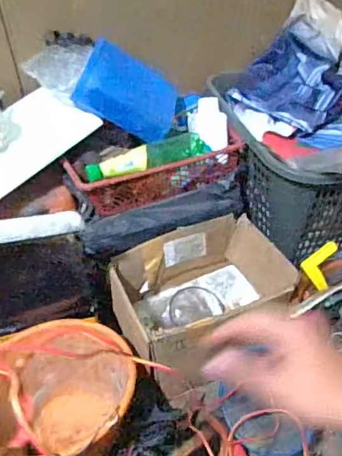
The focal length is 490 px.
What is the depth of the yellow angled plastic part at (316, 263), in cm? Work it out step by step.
Opposite edges: (302, 272), (337, 244)
Real size ≈ 8.5 cm
Apparent size = √((337 - 302)² + (272 - 244)²) = 45 px
Depth = focal length · real size / apparent size = 490 · 8.5 / 45 = 92.6 cm
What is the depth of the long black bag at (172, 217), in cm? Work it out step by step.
Opposite edges: (82, 244), (242, 195)
Real size ≈ 32.5 cm
Apparent size = √((242 - 82)² + (244 - 195)²) = 167 px
Depth = focal length · real size / apparent size = 490 · 32.5 / 167 = 95.4 cm
